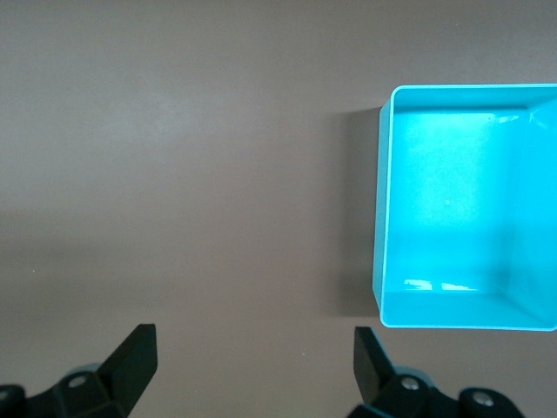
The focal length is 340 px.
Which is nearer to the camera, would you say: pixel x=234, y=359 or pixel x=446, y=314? pixel x=446, y=314
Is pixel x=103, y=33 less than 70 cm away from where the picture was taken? yes
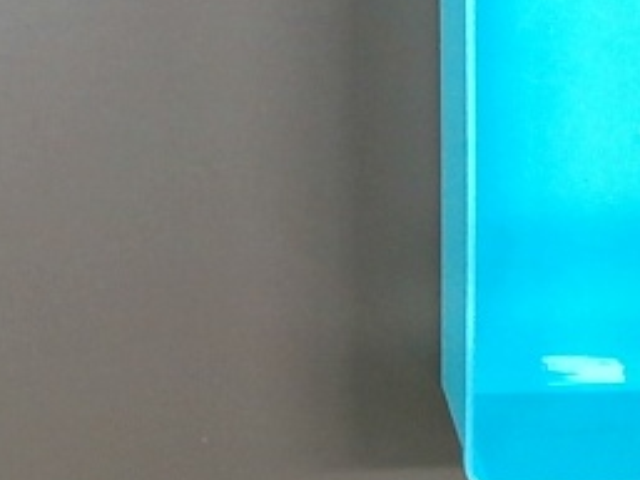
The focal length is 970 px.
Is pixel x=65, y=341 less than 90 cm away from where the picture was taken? yes
